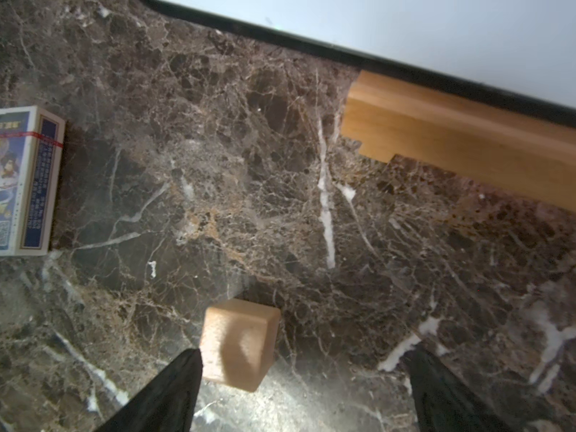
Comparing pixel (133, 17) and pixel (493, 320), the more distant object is pixel (133, 17).
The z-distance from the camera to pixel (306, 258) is 0.137 meters.
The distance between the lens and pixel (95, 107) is 0.180 meters.
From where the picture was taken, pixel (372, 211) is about 0.134 meters away.
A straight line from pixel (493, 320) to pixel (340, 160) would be 0.112 meters long.
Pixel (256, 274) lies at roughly 0.141 meters from the camera.
